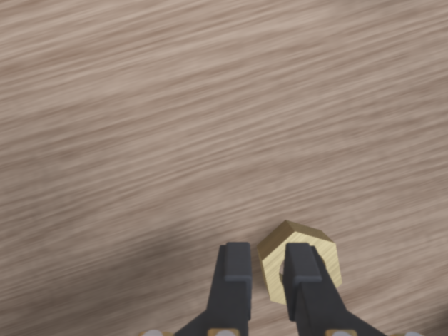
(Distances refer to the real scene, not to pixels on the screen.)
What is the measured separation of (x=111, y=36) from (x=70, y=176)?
75 millimetres

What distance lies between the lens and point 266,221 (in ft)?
0.554

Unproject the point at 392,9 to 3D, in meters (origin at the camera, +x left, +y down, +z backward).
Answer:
(-0.090, -0.085, -0.157)

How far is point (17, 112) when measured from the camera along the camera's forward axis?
15.6 centimetres

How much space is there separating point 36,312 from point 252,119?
159mm

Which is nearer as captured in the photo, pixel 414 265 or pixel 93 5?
pixel 93 5

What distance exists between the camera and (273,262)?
151 millimetres

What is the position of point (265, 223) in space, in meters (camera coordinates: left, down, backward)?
(-0.024, 0.032, -0.169)

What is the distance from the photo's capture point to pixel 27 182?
0.161 meters

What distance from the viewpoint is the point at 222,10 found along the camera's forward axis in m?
0.154

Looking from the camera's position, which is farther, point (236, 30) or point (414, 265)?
point (414, 265)

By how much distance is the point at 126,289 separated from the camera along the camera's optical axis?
17.1 cm

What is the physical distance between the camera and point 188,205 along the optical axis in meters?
0.166

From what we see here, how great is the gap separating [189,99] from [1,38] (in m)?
0.095

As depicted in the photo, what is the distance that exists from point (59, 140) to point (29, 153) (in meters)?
0.016

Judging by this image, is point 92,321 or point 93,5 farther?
point 92,321

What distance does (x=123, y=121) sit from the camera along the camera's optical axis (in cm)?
15.9

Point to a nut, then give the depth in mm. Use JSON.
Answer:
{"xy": [276, 254], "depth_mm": 150}
